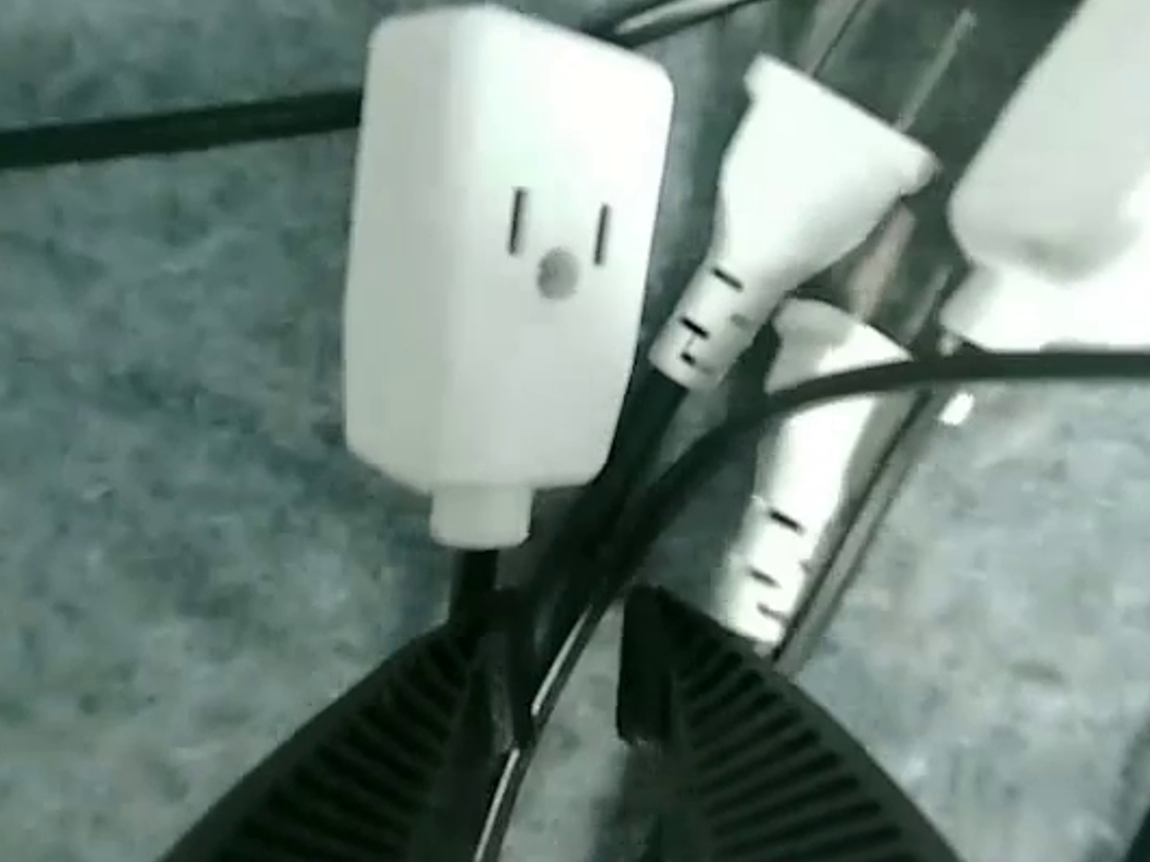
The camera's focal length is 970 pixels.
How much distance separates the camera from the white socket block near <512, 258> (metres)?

Looks like 0.101 m.

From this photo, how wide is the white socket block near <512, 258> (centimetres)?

About 3.3 cm across.

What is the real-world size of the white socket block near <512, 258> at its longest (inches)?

That's around 2.3 in.

